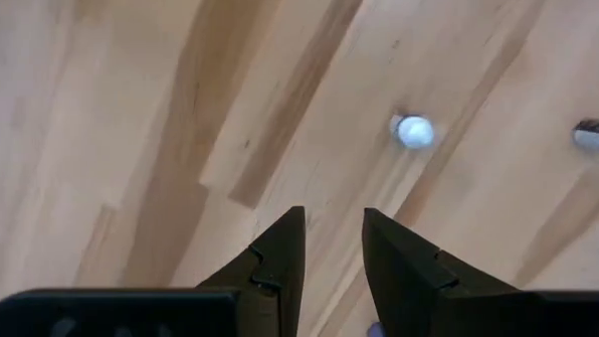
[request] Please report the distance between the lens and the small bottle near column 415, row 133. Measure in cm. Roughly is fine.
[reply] 17
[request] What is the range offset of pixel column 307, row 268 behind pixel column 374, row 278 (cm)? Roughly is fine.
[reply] 14
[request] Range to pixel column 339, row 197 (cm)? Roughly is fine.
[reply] 22
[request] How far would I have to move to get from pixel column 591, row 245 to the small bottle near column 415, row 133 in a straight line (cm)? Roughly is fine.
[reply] 17
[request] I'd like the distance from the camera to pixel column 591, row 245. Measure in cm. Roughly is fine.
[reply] 22
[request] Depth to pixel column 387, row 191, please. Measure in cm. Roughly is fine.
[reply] 22
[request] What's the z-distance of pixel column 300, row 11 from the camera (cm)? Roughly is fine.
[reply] 19
